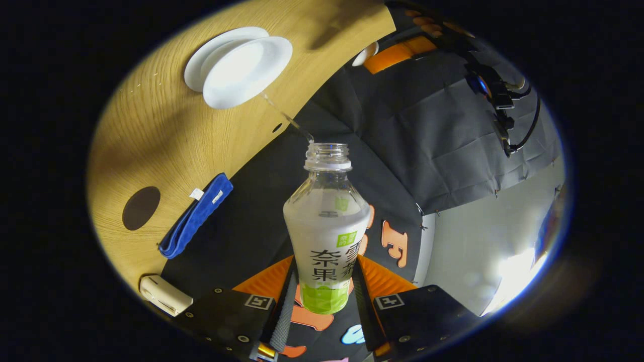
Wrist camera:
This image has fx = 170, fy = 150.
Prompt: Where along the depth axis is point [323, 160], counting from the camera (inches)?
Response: 3.7 in.

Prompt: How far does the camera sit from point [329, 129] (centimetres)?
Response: It's 71.7 cm away.

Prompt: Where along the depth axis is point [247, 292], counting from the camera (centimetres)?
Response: About 7.0 cm.

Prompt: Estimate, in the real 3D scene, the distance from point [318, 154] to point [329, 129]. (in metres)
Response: Approximately 0.679 m.

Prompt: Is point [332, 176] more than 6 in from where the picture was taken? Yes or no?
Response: No

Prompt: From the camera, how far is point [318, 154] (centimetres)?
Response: Point [318, 154] sits about 9.7 cm away.

